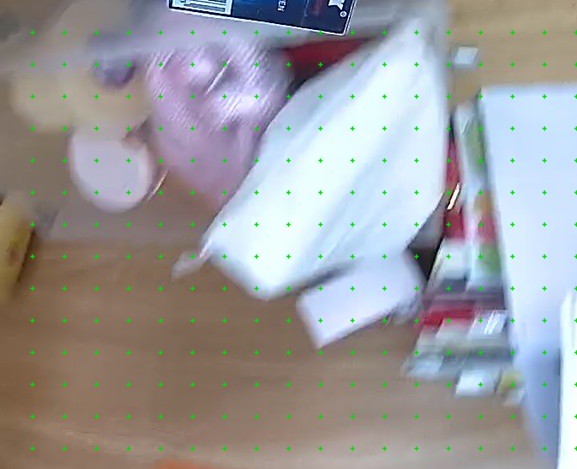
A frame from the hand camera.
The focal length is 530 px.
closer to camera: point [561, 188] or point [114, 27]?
point [114, 27]
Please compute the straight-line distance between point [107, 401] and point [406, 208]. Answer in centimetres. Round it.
roughly 31 cm
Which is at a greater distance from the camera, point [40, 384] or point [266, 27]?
point [40, 384]
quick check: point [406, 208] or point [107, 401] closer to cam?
point [406, 208]
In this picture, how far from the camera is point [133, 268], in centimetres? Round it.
roughly 45 cm
